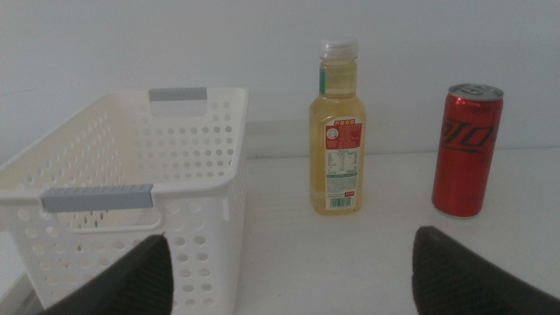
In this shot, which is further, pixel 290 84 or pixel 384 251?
pixel 290 84

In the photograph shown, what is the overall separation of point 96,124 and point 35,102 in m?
0.22

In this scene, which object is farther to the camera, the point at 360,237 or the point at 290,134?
the point at 290,134

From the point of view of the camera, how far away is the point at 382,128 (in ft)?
2.07

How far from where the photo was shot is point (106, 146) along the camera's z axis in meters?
0.46

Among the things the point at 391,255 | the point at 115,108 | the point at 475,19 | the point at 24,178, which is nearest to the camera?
the point at 24,178

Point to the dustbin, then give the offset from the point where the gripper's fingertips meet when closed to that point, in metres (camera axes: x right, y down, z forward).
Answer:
(132, 201), offset (-0.099, -0.003, 0.136)

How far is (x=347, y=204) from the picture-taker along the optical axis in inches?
18.48

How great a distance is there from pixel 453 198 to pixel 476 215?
4.7 centimetres

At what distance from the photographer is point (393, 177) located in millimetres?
572

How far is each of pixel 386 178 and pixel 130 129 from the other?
0.35 m

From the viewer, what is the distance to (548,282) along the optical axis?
0.37 m

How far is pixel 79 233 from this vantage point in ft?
0.89

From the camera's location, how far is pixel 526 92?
1.992 ft

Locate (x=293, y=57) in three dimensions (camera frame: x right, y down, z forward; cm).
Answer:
(2.0, -14.6, 57.6)

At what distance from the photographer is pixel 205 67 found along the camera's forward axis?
22.69 inches

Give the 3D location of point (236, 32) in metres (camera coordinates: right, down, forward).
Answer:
(-0.061, -0.175, 0.556)

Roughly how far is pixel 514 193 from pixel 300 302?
1.109 ft
